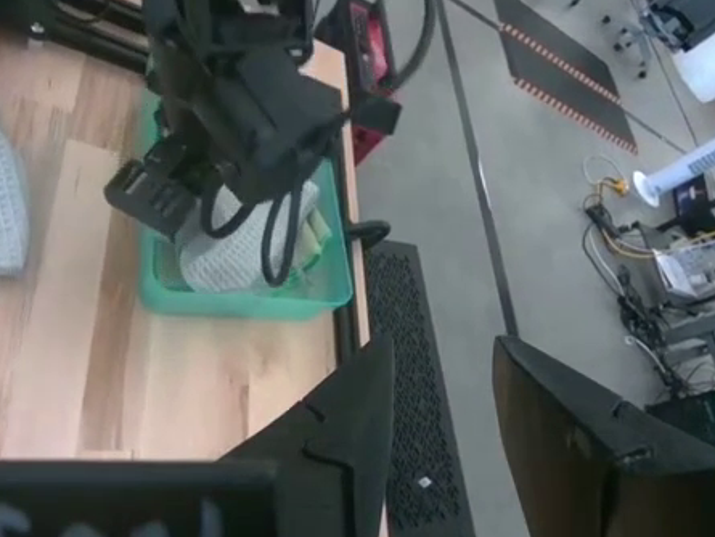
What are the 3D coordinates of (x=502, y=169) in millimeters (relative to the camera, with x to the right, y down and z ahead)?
(741, -504, 2605)

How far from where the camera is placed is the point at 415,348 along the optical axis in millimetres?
988

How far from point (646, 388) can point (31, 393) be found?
2.752m

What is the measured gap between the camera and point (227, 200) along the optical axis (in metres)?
0.431

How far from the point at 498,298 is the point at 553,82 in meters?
2.009

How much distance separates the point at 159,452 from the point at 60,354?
0.106 meters

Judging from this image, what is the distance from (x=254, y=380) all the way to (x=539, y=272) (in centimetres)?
215.1

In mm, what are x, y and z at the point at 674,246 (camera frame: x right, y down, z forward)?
(1973, -135, 3091)

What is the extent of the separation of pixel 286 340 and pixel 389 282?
0.525 metres

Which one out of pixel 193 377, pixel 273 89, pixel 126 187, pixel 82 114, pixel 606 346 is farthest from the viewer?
pixel 606 346

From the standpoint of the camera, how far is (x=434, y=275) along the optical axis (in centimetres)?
199.6

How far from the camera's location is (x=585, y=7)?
4507mm

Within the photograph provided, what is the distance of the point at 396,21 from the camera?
2.640 m

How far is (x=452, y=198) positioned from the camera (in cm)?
227.3

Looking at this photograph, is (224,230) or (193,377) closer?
(224,230)

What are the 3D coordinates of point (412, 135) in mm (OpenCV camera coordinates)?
(247, -588, 2295)

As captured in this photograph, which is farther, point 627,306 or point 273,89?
point 627,306

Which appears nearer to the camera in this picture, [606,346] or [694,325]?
[606,346]

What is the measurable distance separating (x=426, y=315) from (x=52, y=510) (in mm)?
1024

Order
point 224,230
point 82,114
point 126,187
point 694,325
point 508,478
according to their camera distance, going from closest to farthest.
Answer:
point 126,187 < point 224,230 < point 82,114 < point 508,478 < point 694,325

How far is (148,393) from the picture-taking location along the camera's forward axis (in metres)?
0.434

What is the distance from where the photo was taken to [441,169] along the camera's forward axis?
7.583 feet

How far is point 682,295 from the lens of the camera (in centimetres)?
283.6
